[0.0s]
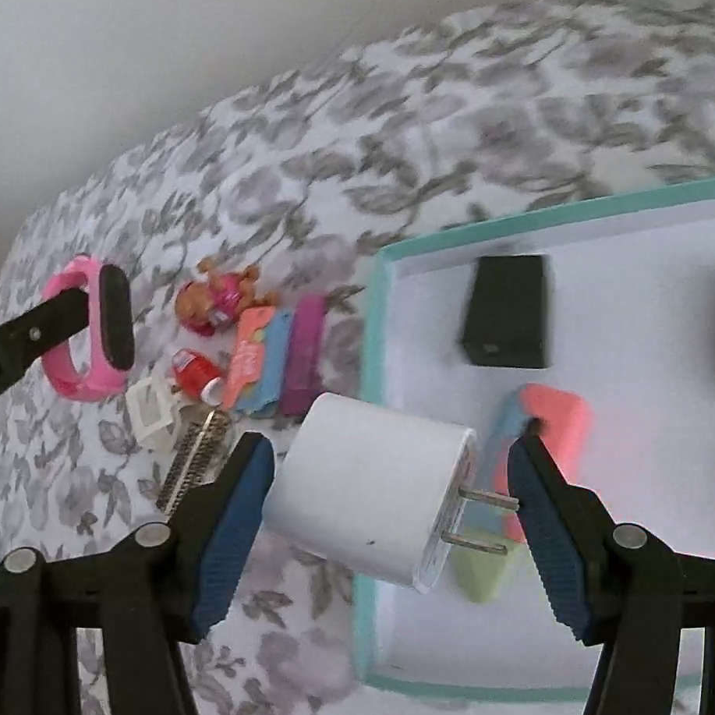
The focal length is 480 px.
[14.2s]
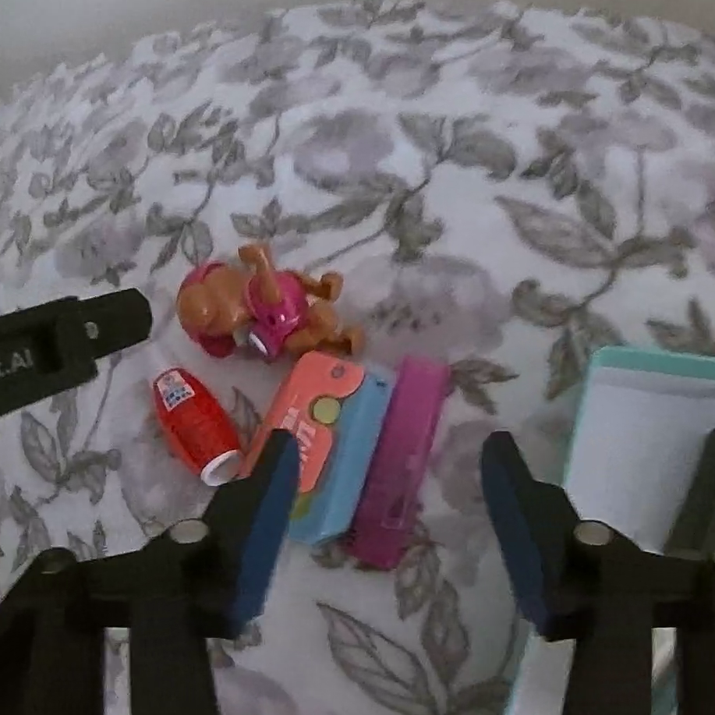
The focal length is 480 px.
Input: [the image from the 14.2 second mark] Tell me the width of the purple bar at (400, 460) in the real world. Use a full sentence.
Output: The purple bar at (400, 460) is roughly 2.0 cm across.
